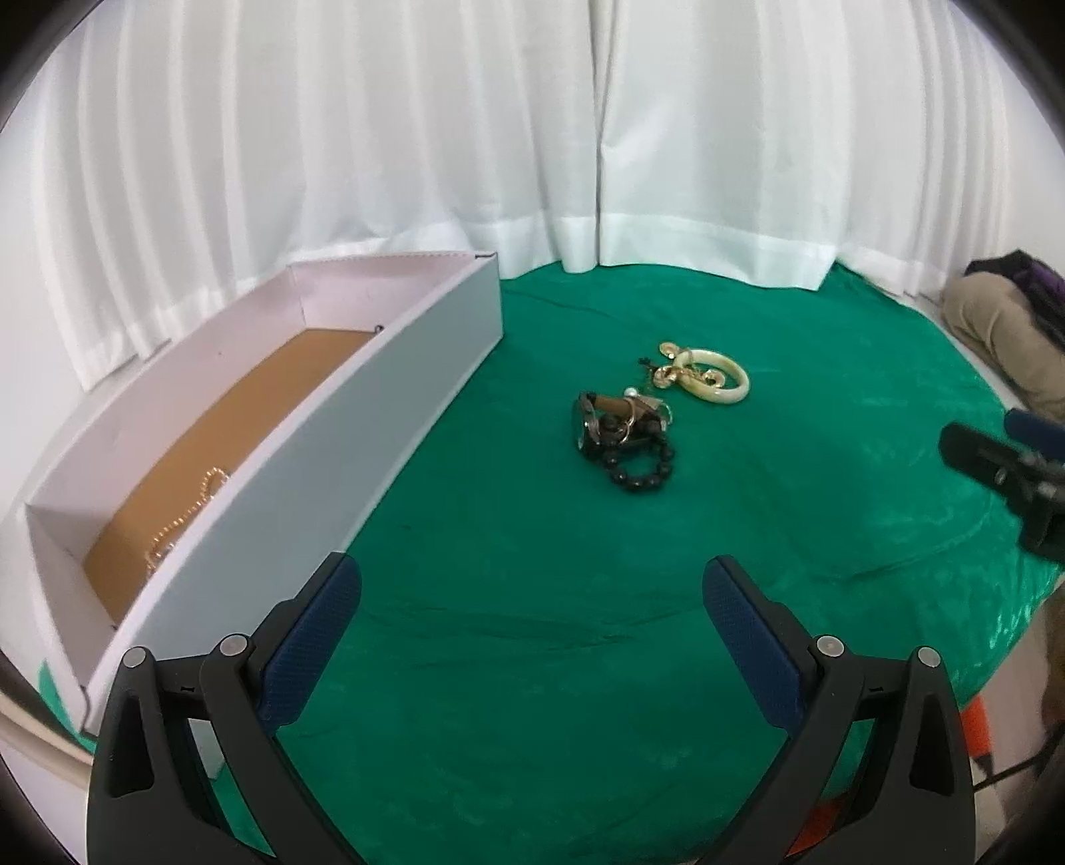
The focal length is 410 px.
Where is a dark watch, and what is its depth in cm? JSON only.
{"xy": [612, 428], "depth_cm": 29.2}
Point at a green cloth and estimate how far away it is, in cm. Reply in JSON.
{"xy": [530, 689], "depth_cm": 17.7}
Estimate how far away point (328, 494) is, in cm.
22.6
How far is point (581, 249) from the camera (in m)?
0.579
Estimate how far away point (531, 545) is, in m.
0.247
